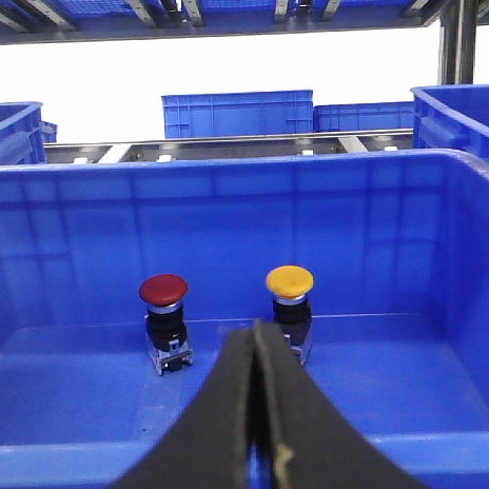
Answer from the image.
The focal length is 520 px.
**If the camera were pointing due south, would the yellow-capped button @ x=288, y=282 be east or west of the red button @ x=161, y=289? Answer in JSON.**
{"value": "west"}

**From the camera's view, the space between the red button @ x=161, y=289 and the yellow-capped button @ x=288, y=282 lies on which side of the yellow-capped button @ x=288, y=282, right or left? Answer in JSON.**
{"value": "left"}

